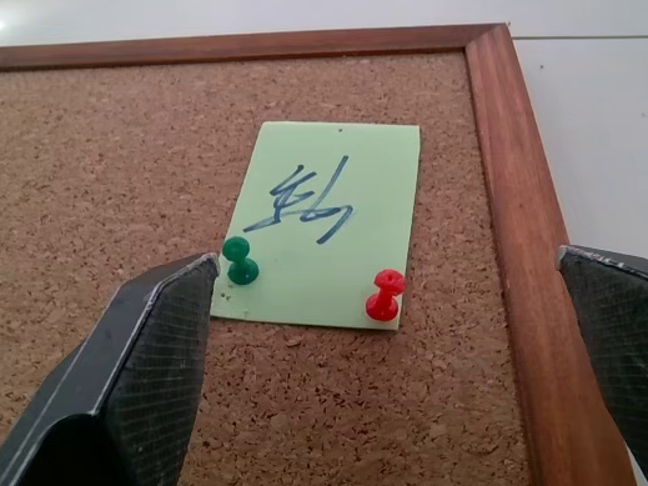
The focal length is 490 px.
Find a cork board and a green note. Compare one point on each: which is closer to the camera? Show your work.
Cork board: at (80, 170), depth ≈ 16.3 cm
Green note: at (320, 226), depth ≈ 13.8 cm
Comparison: 13.8 < 16.3
Answer: green note
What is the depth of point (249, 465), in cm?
10.0
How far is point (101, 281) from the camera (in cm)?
13.2
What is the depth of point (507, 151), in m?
0.147
